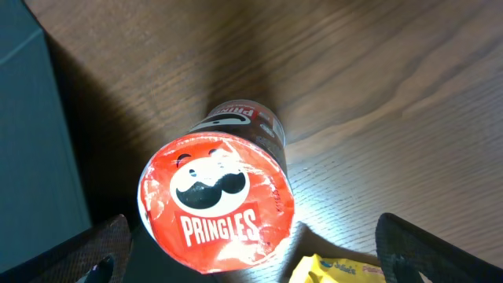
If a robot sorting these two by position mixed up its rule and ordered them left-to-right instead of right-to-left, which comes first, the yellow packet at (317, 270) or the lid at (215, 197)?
the lid
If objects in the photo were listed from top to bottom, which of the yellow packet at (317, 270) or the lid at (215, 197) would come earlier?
the lid
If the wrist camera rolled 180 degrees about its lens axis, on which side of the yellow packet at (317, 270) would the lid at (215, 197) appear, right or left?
right
